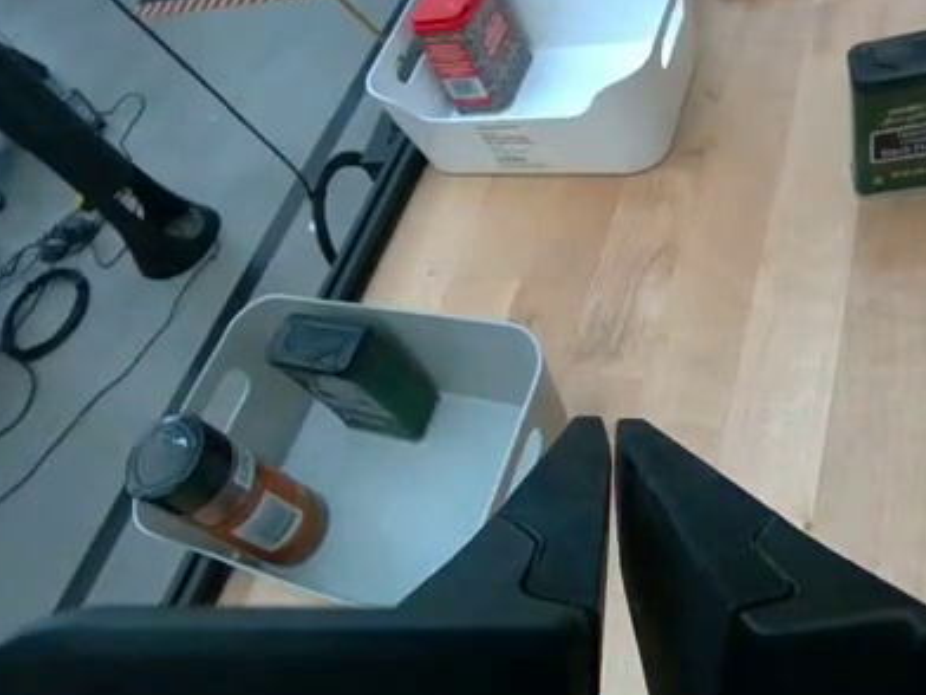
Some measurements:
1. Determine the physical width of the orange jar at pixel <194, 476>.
1.7 inches
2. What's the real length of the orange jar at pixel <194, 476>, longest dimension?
4.3 inches
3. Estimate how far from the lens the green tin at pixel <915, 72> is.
13.8 inches
